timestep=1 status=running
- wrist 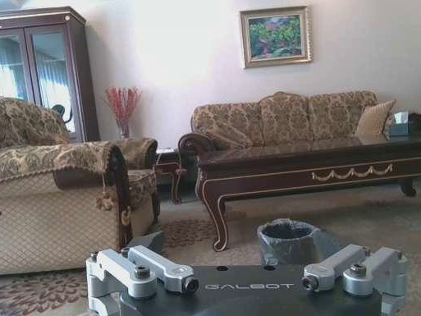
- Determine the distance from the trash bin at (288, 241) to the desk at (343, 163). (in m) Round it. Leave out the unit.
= 0.8
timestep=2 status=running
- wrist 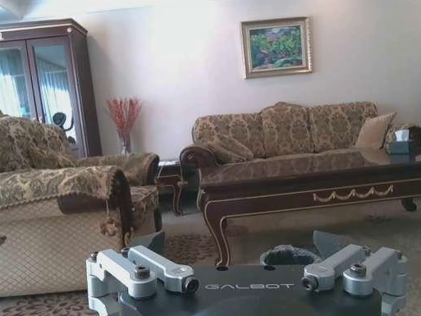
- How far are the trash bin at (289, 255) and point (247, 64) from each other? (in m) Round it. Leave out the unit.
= 2.8
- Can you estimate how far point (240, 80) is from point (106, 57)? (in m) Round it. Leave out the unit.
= 1.6
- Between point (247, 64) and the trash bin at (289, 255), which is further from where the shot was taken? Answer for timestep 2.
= point (247, 64)
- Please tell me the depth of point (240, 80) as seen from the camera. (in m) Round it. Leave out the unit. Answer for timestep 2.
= 3.8
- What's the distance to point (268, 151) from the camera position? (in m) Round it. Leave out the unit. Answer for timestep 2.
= 3.5
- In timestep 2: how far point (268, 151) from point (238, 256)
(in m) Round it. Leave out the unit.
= 1.7
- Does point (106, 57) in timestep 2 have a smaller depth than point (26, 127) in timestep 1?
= No.
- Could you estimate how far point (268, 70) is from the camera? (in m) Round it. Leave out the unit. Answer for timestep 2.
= 3.8
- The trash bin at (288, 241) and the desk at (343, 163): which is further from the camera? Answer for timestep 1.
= desk
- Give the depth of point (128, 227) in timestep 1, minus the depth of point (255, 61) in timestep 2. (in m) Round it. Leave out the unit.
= -2.1
